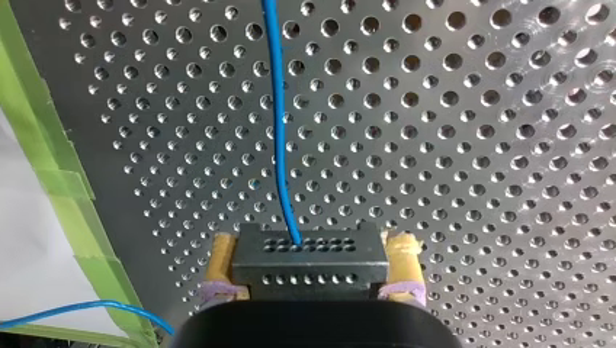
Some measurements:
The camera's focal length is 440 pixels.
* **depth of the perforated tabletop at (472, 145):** 24.6 cm.
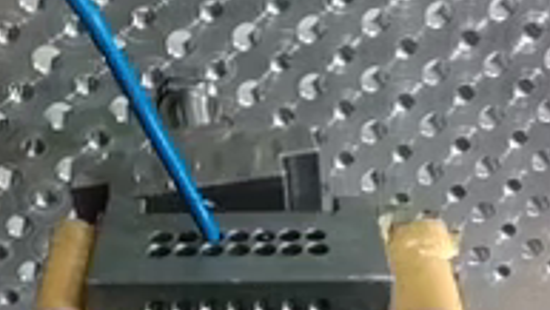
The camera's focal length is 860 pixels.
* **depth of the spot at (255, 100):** 27.3 cm.
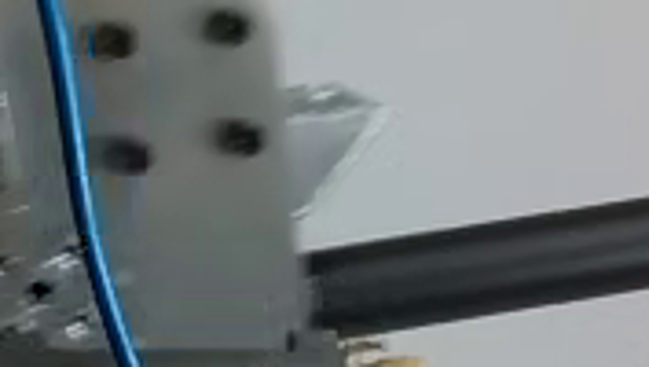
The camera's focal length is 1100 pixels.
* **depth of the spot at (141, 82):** 27.9 cm.
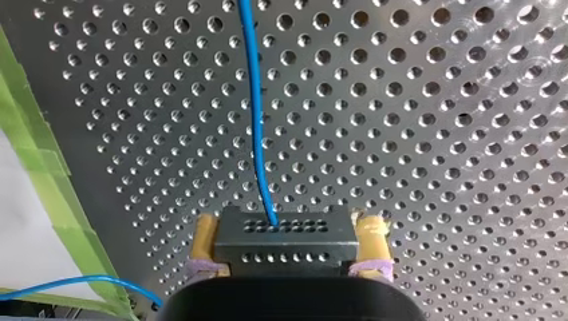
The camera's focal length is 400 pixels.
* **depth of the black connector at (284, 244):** 11.3 cm.
